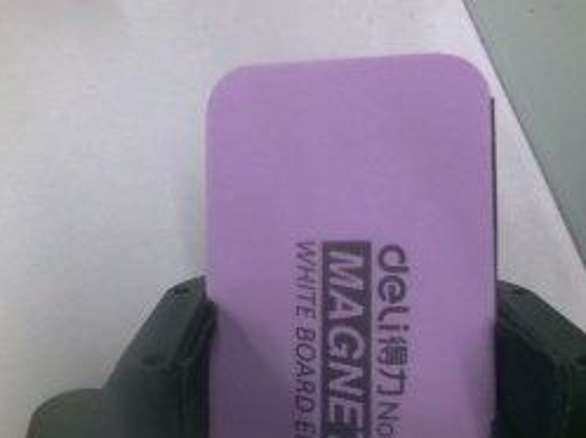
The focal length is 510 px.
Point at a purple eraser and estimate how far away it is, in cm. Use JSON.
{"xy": [351, 248], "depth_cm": 7.9}
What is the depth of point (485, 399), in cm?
7.6
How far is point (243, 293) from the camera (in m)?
0.081
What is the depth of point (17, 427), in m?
0.131
